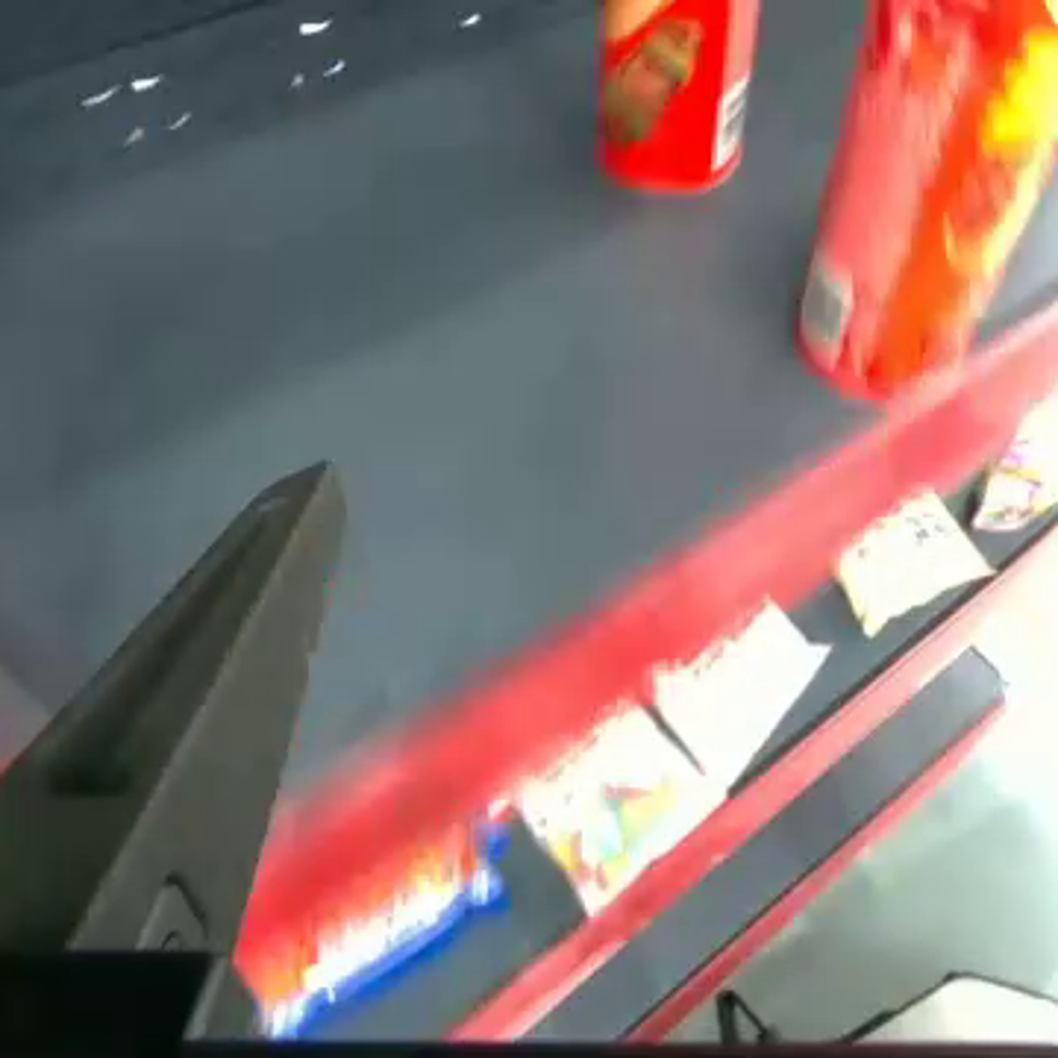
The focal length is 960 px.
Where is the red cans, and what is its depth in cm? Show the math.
Location: (962, 177)
Opposite edges: (846, 134), (1027, 216)
Span in pixels = √((1027 - 846)² + (216 - 134)²) = 199 px
Physical span ≈ 6.4 cm
Distance from the camera = focal length × physical span / span in pixels = 960 × 6.4 / 199 = 30.9 cm
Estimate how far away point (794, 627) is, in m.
0.768
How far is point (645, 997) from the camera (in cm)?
99.2
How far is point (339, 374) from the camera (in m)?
0.345
